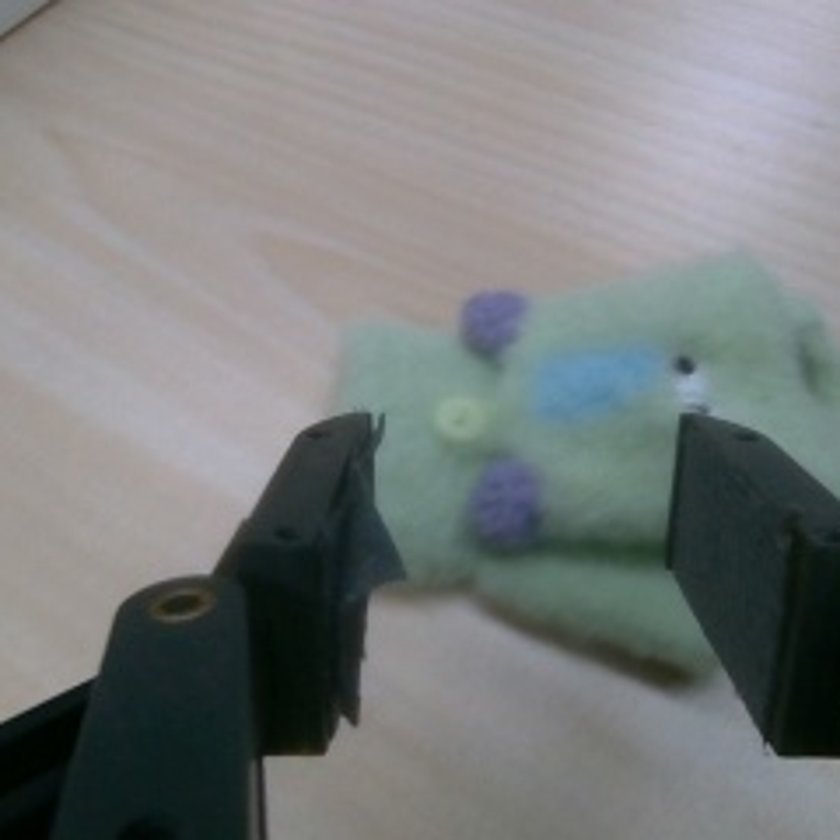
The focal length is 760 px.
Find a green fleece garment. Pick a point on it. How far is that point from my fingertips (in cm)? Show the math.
Where the fingertips would meet: at (513, 464), depth ≈ 11.2 cm
Green fleece garment: at (530, 400), depth ≈ 15.2 cm
Forward = object depth − fingertip depth = 15.2 − 11.2 = 4.0 cm
Right of the fingertips ≈ 0.6 cm
Down from the fingertips ≈ -1.0 cm
Distance = √(forward² + right² + down²) = √(4.0² + 0.6² + (-1.0)²) = 4.2 cm
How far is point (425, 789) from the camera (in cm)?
13.6
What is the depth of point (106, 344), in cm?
19.0
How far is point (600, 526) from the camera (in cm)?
14.0
